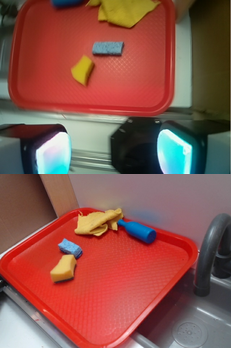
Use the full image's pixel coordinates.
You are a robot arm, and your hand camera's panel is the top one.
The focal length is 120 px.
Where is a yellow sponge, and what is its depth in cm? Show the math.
Position in the image: (83, 70)
Endpoints: (75, 80), (92, 61)
Span in pixels = sqrt((92 - 75)^2 + (80 - 61)^2) = 25 px
Physical span: about 5.8 cm
Depth = focal length * physical span / span in pixels = 120 * 5.8 / 25 = 27.8 cm
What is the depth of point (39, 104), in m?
0.30
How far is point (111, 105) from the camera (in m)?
0.28
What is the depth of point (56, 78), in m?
0.30
